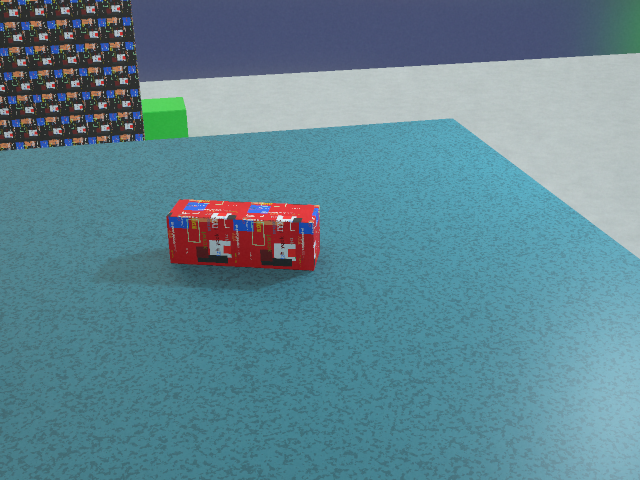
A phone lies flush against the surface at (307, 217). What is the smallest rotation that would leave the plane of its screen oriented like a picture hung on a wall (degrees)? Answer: 89
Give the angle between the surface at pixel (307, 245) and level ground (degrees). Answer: 90
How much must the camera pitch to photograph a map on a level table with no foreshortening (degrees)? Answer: 65
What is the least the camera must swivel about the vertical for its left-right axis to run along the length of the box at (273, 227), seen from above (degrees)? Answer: 7
